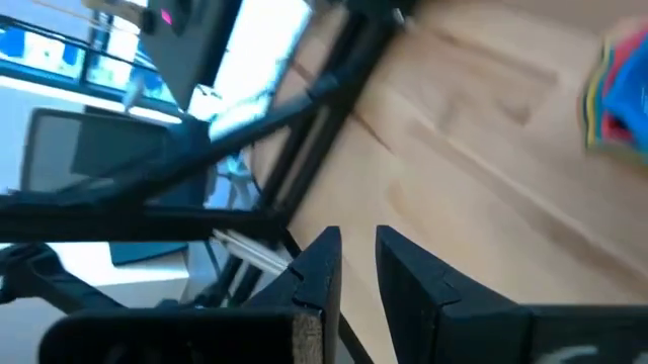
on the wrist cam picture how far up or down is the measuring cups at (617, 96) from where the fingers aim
3.8 cm up
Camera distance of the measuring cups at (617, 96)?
16.8 cm
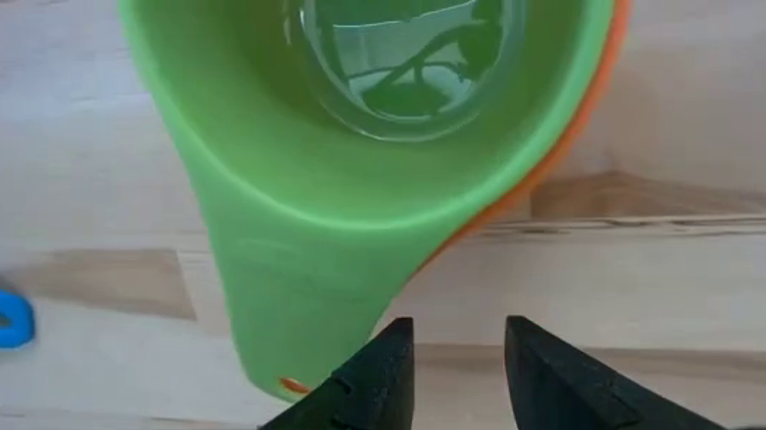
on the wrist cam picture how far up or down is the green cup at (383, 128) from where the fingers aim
4.4 cm up
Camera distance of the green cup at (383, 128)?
12.5 cm
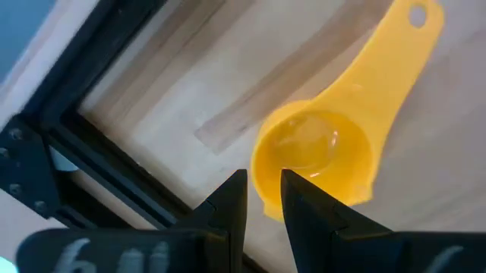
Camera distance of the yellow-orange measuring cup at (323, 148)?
16.8 cm
